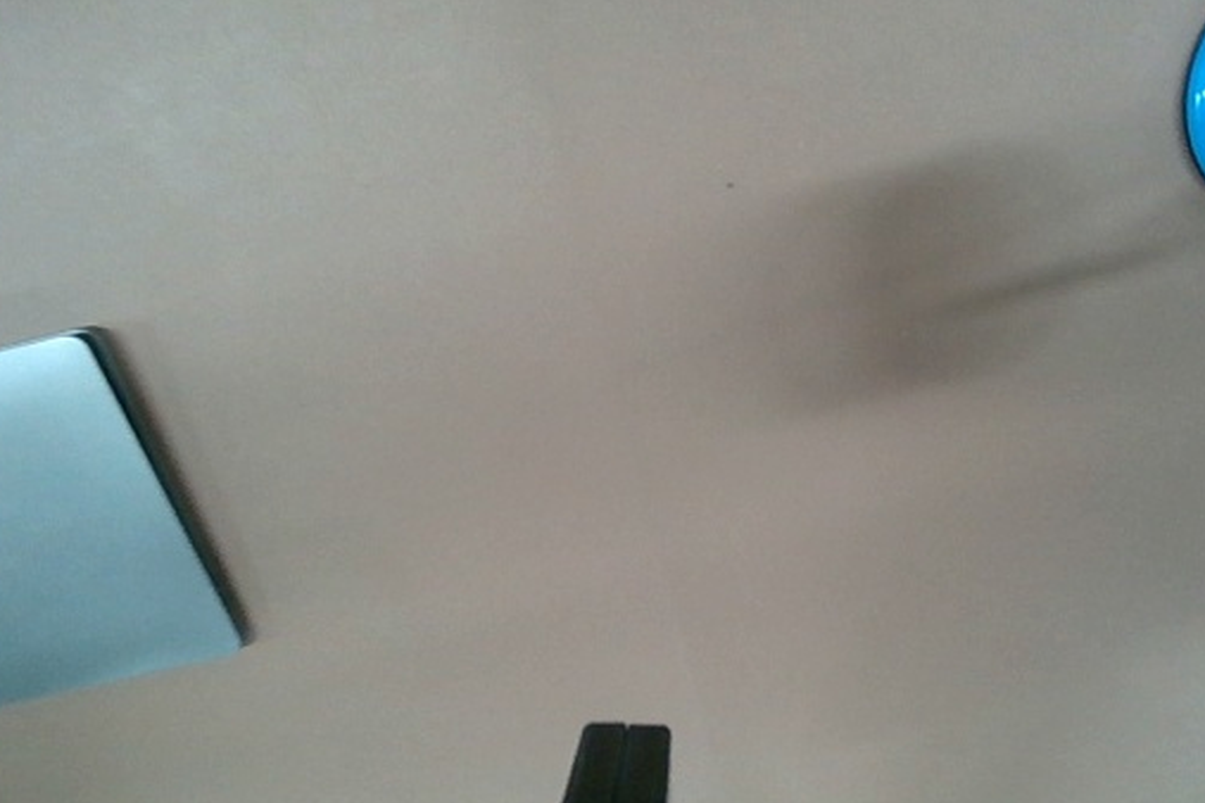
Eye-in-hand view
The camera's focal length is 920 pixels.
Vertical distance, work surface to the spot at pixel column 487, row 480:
0 centimeters
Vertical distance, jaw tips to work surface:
37 centimeters
